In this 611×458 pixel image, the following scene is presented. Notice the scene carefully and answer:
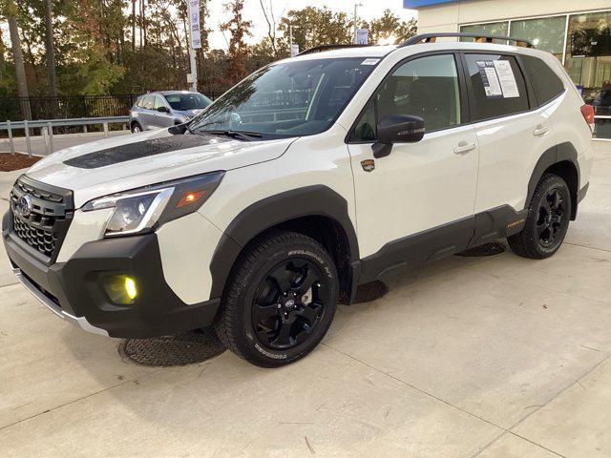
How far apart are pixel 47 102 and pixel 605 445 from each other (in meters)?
32.1

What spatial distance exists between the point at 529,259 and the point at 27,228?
157 inches

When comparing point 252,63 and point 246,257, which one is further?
point 252,63

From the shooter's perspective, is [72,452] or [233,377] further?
[233,377]

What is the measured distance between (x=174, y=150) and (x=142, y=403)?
4.59 ft

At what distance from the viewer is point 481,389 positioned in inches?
112

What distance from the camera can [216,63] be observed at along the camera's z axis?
38656 millimetres

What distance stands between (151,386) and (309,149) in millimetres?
1584

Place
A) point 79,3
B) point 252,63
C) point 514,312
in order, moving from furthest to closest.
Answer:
point 252,63
point 79,3
point 514,312

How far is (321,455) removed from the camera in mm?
2381

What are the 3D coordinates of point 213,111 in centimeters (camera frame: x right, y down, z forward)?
(-72, -92, 420)

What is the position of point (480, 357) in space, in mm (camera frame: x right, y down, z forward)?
(1030, 755, 3180)

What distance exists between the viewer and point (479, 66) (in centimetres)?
405

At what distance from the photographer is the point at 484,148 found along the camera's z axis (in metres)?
3.89

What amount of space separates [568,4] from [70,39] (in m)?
29.2

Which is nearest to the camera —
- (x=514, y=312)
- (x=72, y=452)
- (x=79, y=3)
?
(x=72, y=452)

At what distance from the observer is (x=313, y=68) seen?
12.6 feet

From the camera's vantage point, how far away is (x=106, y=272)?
98.3 inches

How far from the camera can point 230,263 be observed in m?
2.71

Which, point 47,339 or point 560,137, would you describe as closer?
point 47,339

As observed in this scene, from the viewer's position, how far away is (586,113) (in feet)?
16.2

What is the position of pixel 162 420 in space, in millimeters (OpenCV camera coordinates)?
(-705, 946, 2672)

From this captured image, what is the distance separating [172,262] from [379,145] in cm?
145
